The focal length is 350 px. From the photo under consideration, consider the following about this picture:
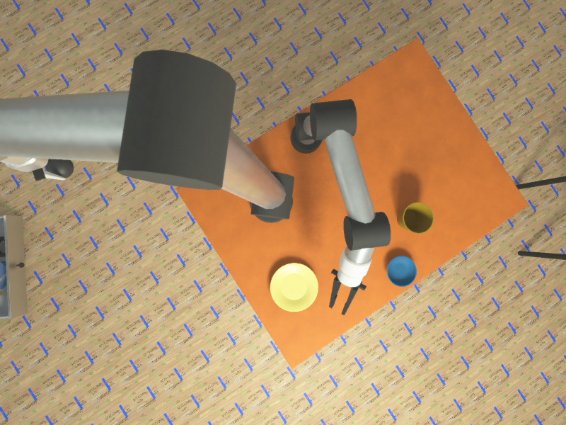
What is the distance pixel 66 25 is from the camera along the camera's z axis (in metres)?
1.92

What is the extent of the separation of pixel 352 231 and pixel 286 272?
0.39 metres

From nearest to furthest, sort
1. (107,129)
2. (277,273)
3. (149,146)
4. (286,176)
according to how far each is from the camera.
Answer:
(149,146) < (107,129) < (286,176) < (277,273)

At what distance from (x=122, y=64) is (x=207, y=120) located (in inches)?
77.37

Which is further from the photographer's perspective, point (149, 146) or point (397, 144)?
point (397, 144)

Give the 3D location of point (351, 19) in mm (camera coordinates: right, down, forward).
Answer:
(398, -1125, 2014)

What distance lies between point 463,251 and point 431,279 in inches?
9.70

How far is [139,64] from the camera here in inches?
12.03

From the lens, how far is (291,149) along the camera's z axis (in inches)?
41.87

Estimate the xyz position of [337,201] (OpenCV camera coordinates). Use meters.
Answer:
(0.167, -0.034, 1.063)

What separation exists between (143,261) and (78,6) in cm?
146.8

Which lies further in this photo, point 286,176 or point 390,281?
point 390,281

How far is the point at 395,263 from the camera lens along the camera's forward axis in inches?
41.68

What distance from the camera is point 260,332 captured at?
1.89m

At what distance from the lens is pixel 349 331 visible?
6.294ft

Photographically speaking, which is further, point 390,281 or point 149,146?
point 390,281

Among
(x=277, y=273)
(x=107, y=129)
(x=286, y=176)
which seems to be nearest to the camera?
(x=107, y=129)

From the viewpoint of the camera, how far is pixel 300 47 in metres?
1.99

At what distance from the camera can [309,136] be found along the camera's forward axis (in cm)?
92.0

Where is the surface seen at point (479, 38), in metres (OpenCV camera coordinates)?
(1.168, -1.033, 2.053)

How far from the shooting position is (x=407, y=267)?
41.72 inches

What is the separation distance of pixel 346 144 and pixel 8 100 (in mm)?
524

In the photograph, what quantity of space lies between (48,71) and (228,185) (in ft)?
6.63
